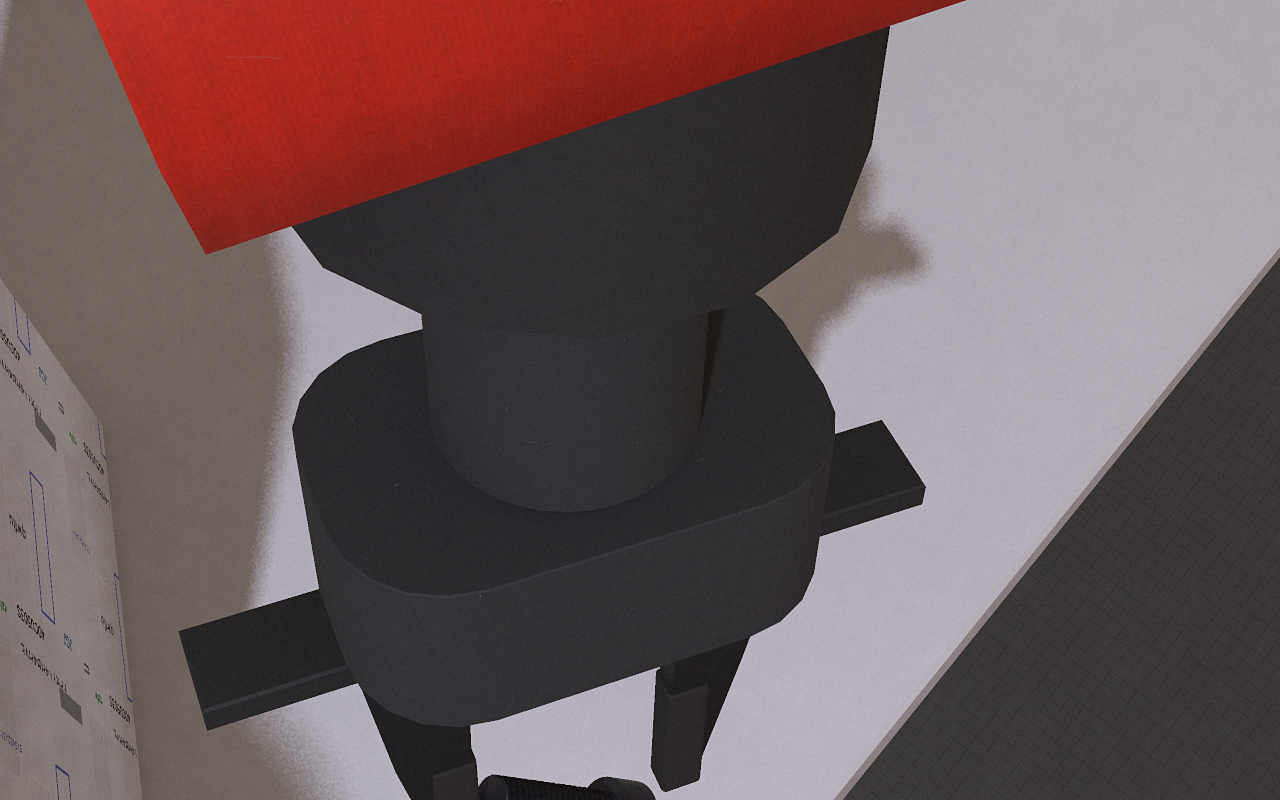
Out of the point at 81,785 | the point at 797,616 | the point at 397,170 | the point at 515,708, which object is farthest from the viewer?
the point at 797,616

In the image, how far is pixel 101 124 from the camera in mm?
612

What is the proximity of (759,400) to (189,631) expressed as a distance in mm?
102

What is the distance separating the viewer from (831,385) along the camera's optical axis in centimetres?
56.6

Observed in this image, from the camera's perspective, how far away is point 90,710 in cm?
47.9

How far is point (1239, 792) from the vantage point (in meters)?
1.376

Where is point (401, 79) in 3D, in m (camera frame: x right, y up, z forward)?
(-0.022, 0.029, 0.167)

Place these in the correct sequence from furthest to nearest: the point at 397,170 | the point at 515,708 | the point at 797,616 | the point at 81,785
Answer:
1. the point at 797,616
2. the point at 81,785
3. the point at 515,708
4. the point at 397,170

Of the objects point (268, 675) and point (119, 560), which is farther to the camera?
point (119, 560)

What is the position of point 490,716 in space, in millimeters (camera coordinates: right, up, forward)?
(-24, -50, 293)

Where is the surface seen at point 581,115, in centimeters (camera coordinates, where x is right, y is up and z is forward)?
(-0.6, 2.9, 19.0)

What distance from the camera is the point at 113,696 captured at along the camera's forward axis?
19.96 inches

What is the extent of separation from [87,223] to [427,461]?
350 mm

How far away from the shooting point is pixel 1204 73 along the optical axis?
612mm

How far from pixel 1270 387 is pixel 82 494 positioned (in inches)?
47.41

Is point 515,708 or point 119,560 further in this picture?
point 119,560

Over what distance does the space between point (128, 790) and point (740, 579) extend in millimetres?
272

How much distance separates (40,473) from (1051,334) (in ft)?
0.989

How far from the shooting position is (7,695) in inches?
16.14

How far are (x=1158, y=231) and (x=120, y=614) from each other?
1.119ft

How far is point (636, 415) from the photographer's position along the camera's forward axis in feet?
0.864

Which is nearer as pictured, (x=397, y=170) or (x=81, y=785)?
(x=397, y=170)

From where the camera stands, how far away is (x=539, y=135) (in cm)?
19.1
